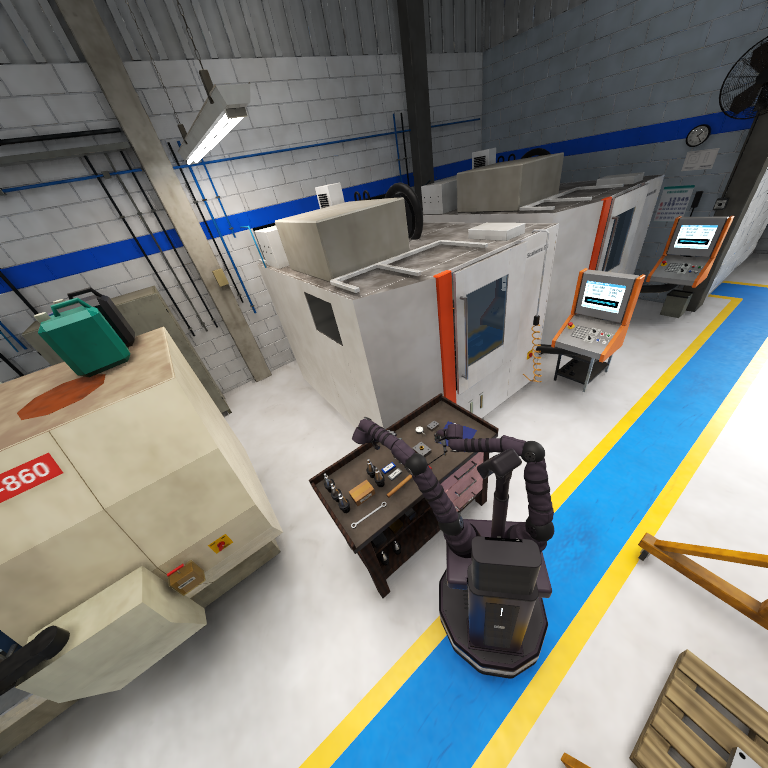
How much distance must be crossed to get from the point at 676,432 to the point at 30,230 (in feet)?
21.327

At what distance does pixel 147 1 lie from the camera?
284.2 centimetres

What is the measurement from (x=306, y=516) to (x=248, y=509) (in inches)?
42.21

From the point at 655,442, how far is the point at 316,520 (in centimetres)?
313.7

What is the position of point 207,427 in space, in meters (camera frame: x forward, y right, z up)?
(1.640, -0.973, -0.240)

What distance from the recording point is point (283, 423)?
3.830 m

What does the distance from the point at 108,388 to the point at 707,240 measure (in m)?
5.594

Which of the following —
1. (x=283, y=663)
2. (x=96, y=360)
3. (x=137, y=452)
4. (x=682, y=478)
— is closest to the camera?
(x=137, y=452)

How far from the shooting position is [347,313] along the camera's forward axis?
210.1cm

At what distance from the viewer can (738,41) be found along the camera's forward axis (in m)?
3.102

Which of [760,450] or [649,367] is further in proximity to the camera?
[649,367]

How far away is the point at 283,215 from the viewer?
4.188 meters

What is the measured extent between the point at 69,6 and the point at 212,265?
2167 millimetres

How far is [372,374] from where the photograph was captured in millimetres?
2289

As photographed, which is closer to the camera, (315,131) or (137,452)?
(137,452)

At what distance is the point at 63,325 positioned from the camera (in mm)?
1576

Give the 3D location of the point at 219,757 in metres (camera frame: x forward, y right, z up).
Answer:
(1.621, -0.896, -2.034)

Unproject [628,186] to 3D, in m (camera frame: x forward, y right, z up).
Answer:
(3.414, 2.805, 2.265)

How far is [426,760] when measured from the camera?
1493mm

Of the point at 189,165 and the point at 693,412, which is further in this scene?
the point at 189,165

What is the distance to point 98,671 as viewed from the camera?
1341 millimetres

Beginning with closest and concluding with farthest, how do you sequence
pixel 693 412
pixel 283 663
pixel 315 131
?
pixel 283 663, pixel 693 412, pixel 315 131

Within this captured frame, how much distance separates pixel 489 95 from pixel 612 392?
548.2cm
